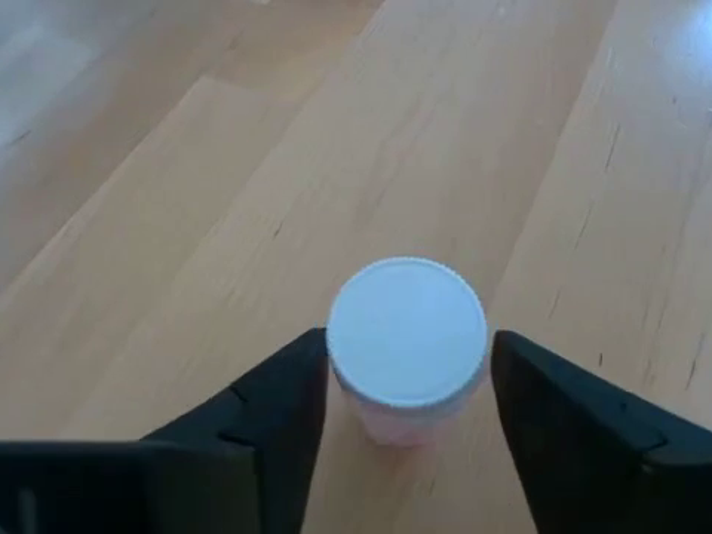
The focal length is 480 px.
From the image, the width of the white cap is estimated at 1.0 inches.
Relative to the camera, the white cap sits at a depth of 3.1 inches.
